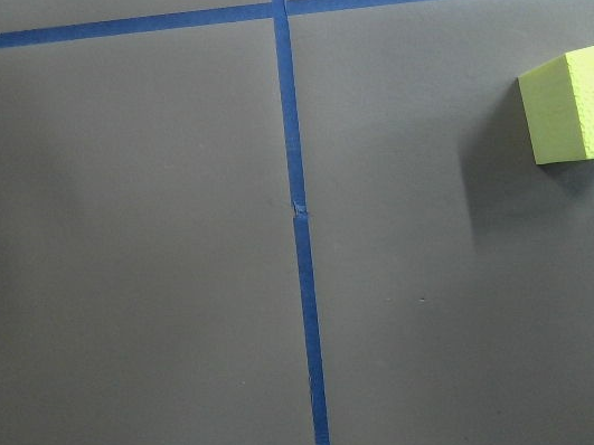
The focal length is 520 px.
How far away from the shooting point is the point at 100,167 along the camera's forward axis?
343mm

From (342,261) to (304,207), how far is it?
0.145 feet

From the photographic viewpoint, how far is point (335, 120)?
0.343m

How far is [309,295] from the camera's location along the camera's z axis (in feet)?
1.158

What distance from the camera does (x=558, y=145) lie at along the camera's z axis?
1.025 ft

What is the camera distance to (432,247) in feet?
1.154

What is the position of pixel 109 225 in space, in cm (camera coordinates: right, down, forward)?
(-12.6, 0.2, 34.6)

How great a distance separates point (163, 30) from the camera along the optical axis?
0.336 meters

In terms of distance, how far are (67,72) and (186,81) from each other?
7.9cm

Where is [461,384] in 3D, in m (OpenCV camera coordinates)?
(0.112, 0.110, 0.360)

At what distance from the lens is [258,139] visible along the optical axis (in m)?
0.343

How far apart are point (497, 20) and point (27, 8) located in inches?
12.11

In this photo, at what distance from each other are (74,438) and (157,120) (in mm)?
227

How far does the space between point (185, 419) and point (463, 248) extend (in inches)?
8.75

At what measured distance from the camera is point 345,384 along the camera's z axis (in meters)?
0.358

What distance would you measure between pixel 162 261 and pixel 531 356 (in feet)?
0.846

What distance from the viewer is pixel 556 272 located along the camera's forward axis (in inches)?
13.95

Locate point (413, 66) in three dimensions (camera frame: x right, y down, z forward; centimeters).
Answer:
(7.6, -10.2, 34.1)
